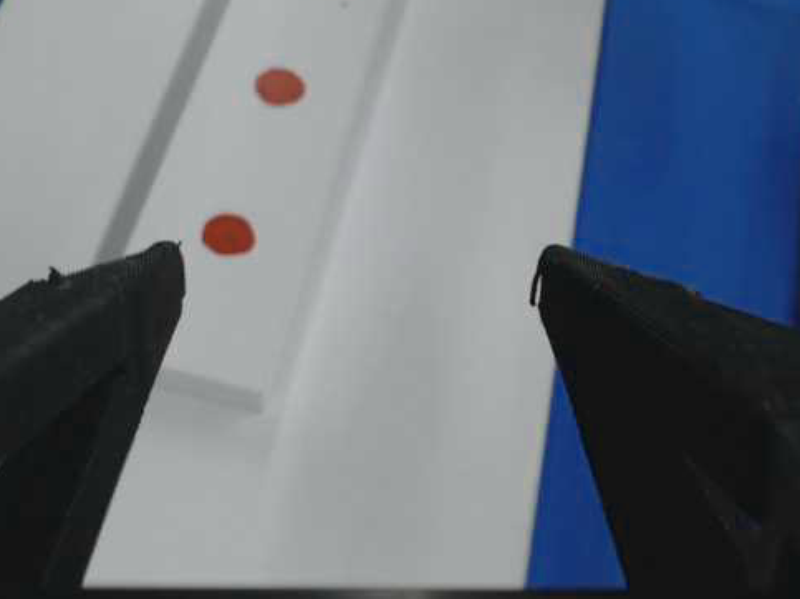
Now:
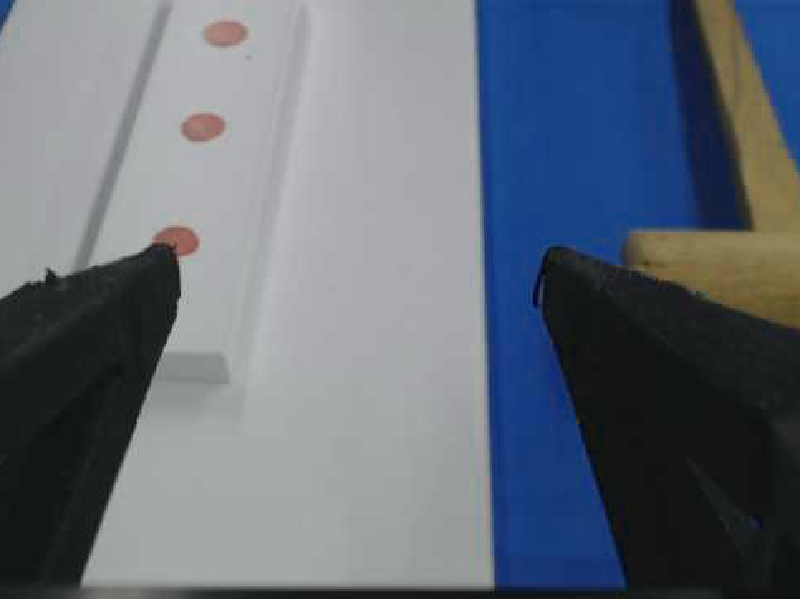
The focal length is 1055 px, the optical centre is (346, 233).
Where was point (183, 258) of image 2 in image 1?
[235, 258]
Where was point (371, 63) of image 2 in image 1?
[478, 27]
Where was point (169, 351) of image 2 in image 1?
[206, 377]
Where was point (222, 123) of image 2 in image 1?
[302, 85]
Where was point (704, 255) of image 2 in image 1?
out of view
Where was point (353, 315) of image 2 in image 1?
[409, 354]
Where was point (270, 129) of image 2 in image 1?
[355, 106]
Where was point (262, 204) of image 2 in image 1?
[331, 200]
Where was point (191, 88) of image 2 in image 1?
[273, 30]
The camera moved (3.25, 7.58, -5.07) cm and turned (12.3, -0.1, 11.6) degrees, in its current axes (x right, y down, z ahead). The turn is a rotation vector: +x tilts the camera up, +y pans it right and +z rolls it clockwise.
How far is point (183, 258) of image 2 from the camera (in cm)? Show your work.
Same point in image 1: (235, 258)
Lens distortion: small
Without the rotation = (235, 258) rotated by (-12.3, 0.1, -11.6) degrees = (264, 510)
Disparity in y = 510 − 258 = 252 px
Pixels from centre = 510 − 233 = 277 px
Depth = (focal length × move down − pixels from centre × move ahead) / disparity = (1055 × 7.58 − 277 × (-5.07)) / 252 = (7996.9 − (-1404.39)) / 252 = 9401.29 / 252 = 37.3 cm
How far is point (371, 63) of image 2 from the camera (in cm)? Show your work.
Same point in image 1: (478, 27)
Lens distortion: small
Without the rotation = (478, 27) rotated by (-12.3, 0.1, -11.6) degrees = (457, 233)
Disparity in y = 233 − 63 = 170 px
Pixels from centre = 233 − 233 = 0 px
Depth = (focal length × move down − pixels from centre × move ahead) / disparity = (1055 × 7.58 − 0 × (-5.07)) / 170 = (7996.9 − 0) / 170 = 7996.9 / 170 = 47.0 cm
